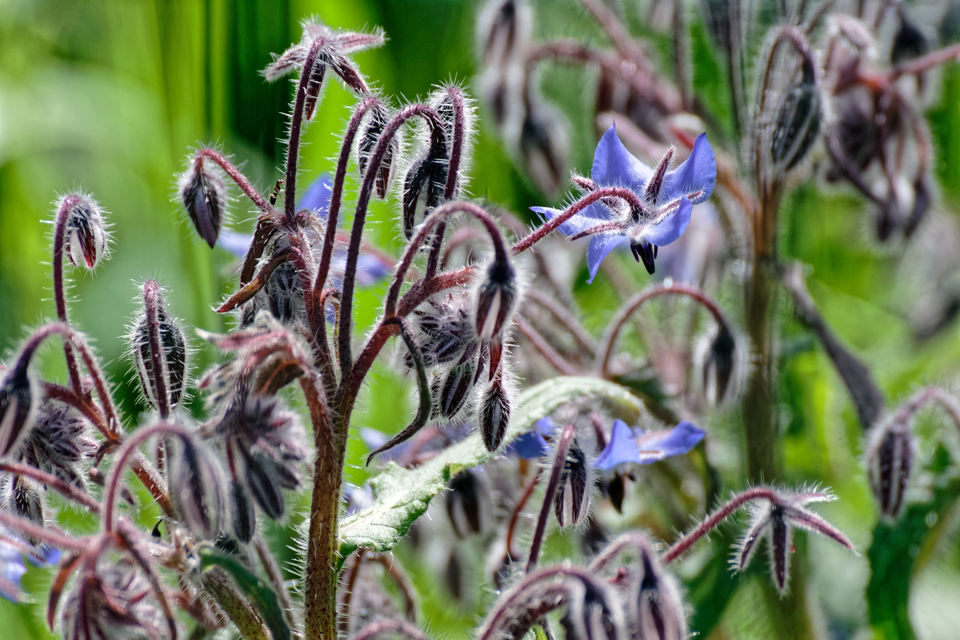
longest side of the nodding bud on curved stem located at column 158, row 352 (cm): 2
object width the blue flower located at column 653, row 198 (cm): 2
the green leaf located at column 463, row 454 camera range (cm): 22
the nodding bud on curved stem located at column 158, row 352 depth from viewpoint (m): 0.20
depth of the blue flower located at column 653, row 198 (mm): 203
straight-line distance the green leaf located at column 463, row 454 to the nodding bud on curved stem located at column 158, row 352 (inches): 2
